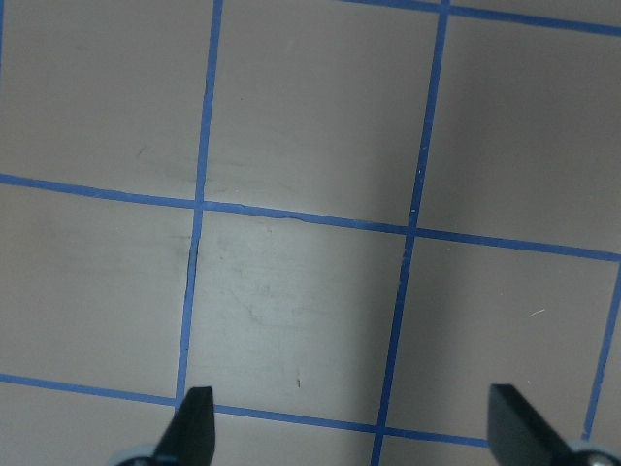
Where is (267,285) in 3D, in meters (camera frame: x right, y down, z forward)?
(-0.054, 0.062, 0.516)

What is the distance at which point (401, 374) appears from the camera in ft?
1.72

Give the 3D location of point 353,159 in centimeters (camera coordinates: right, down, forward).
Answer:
(4.3, -8.0, 49.7)

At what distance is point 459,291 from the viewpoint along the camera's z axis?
510mm

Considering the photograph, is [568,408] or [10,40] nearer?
[10,40]

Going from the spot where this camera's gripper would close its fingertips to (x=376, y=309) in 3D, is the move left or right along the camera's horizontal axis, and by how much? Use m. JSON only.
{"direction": "right", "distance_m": 0.060}

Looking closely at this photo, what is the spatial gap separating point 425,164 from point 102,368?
444 mm

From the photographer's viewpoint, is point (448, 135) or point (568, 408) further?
point (568, 408)

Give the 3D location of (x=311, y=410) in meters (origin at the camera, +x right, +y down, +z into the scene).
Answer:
(-0.003, 0.211, 0.531)

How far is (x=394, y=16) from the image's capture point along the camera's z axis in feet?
1.57

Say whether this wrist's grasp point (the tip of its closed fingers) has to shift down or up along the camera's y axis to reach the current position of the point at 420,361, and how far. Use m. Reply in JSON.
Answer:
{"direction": "down", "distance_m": 0.092}

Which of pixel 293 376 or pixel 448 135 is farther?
pixel 293 376

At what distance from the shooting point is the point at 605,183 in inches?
19.40

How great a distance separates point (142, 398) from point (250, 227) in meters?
0.24

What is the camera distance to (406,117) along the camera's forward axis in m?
0.49

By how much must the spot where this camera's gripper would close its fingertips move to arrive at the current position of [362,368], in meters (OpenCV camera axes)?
(0.044, 0.100, 0.363)

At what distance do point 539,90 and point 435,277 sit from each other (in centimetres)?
23.1

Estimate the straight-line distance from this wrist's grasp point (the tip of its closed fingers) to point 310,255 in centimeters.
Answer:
35.2

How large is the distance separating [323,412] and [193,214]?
277mm

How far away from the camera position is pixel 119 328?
526 millimetres

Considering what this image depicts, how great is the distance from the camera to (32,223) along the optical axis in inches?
20.23

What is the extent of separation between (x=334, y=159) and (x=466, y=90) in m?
0.16

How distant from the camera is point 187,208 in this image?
507mm

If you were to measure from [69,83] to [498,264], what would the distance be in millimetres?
518

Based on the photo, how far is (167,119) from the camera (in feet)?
1.63
